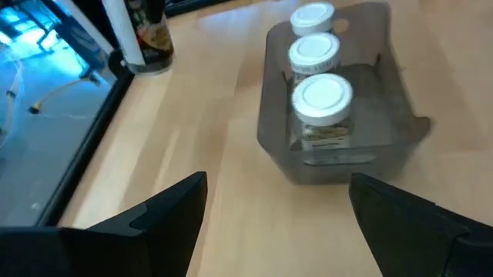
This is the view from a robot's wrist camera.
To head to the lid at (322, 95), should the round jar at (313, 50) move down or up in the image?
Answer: down
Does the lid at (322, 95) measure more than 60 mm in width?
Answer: no
